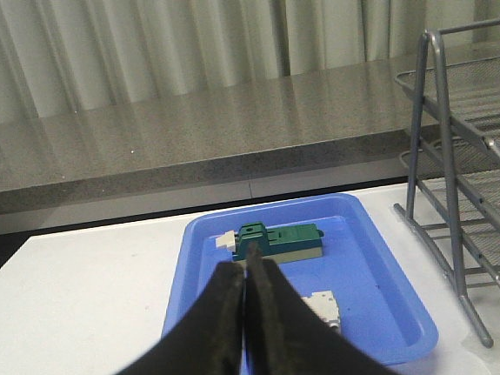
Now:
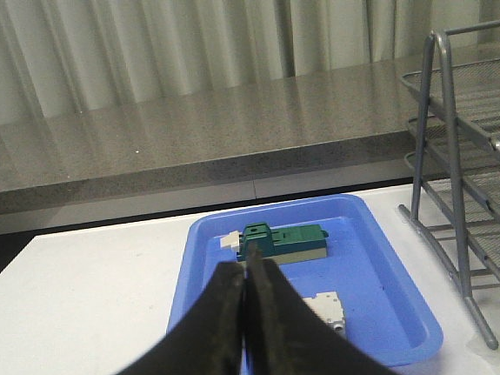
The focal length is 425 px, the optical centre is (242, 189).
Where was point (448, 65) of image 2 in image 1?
[442, 64]
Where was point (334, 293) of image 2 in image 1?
[329, 292]
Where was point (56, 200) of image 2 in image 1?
[51, 201]
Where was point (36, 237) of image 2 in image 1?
[30, 237]
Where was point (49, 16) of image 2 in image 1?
[43, 16]
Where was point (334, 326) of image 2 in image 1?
[330, 325]
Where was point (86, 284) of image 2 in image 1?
[81, 284]
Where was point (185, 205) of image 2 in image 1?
[180, 205]
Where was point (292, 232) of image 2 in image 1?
[288, 232]
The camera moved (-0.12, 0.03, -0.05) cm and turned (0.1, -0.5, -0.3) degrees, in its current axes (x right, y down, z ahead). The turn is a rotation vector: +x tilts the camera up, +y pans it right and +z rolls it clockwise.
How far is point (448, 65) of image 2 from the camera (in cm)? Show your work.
In image 1: (442, 64)
Lens distortion: small
With the camera's turn undone = (442, 64) rotated by (-0.1, 0.5, 0.3) degrees = (447, 65)
Shift in x = 447 − 448 = -1 px, too small to triangulate
Depth ≈ 39.2 cm
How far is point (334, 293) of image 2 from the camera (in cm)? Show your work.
In image 1: (329, 292)
Lens distortion: small
With the camera's turn undone = (329, 292) rotated by (-0.1, 0.5, 0.3) degrees = (332, 293)
Shift in x = 332 − 334 = -2 px, too small to triangulate
Depth ≈ 43.5 cm
